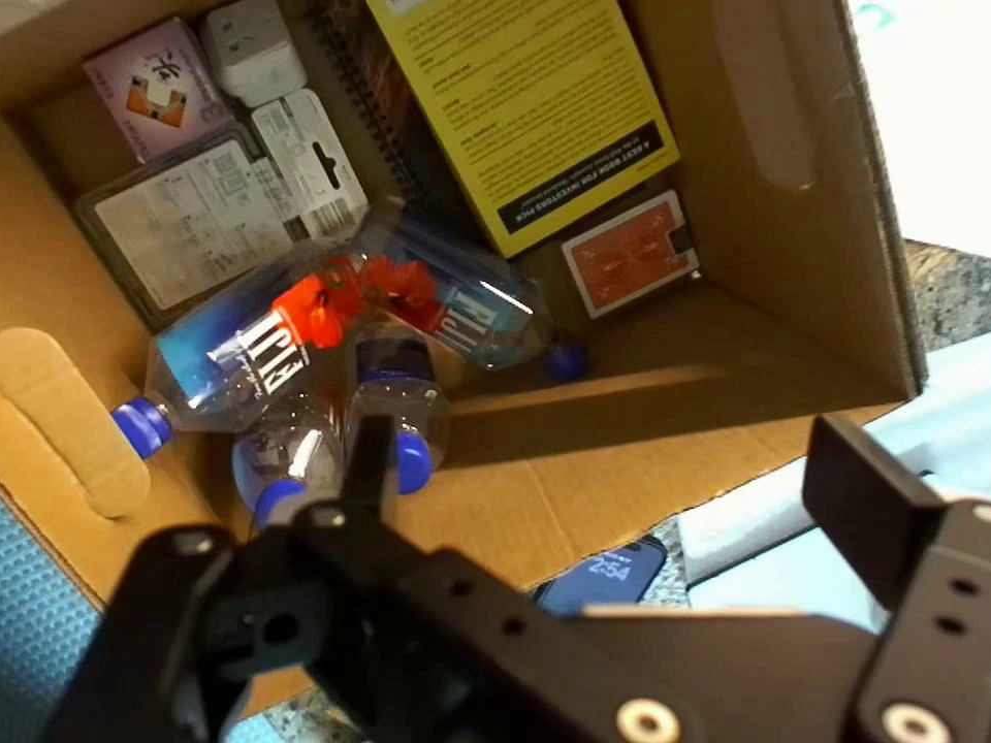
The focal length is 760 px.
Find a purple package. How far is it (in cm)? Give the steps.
Position in the image: (168, 109)
Edge pixels: (113, 115), (208, 67)
Apparent span = sqrt((208 - 113)**2 + (115 - 67)**2) = 106 px
Real span ~ 6.2 cm
Distance = focal length * real span / apparent span = 760 * 6.2 / 106 = 44.5 cm
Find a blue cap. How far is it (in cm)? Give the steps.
Position in the image: (141, 421)
Edge pixels: (127, 402), (160, 447)
Apparent span = sqrt((160 - 127)**2 + (447 - 402)**2) = 56 px
Real span ~ 3.0 cm
Distance = focal length * real span / apparent span = 760 * 3.0 / 56 = 40.7 cm
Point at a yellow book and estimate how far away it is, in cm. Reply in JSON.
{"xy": [526, 75], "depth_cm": 48.6}
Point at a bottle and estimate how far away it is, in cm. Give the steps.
Position in the image: (398, 390)
Edge pixels: (348, 408), (447, 408)
Apparent span = 447 - 348 = 99 px
Real span ~ 6.2 cm
Distance = focal length * real span / apparent span = 760 * 6.2 / 99 = 47.6 cm
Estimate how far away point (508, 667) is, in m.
0.078
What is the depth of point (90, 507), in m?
0.364
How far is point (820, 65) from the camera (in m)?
0.314
